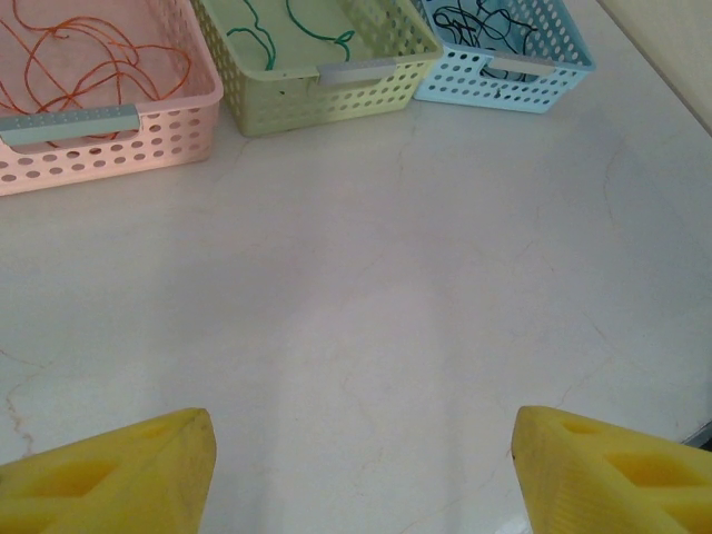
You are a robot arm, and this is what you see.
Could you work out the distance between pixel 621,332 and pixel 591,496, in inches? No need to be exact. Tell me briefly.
The distance is about 18 in.
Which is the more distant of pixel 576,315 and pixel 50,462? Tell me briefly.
Pixel 576,315, it's more distant.
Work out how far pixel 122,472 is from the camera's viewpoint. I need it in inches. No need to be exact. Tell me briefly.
3 in or so.
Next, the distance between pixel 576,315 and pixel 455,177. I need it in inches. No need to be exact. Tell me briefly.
Straight line: 7 in.
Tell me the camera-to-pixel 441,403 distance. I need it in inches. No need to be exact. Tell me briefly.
Close to 14 in.
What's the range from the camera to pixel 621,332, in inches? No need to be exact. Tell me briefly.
17 in, roughly.
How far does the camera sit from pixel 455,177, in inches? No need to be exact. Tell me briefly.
Estimated at 19 in.
